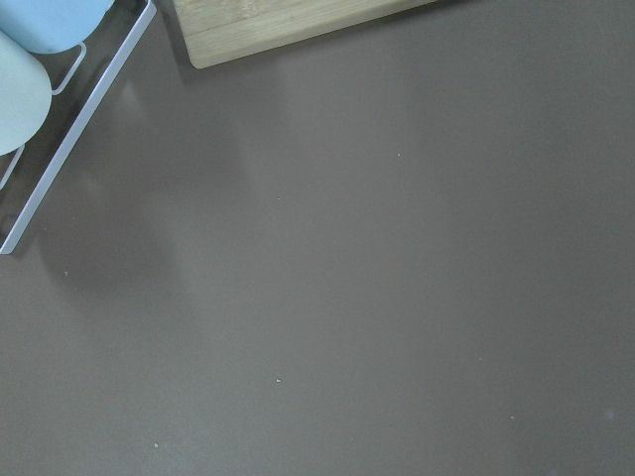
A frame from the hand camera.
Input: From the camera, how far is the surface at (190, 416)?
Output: 0.365 metres
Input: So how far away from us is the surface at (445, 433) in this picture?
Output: 0.367 metres
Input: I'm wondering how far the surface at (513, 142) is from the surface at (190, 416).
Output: 0.332 metres
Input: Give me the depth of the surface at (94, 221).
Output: 0.360 metres
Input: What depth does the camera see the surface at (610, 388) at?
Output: 0.367 metres
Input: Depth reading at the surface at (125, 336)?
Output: 0.363 metres
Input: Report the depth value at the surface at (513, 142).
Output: 0.361 metres
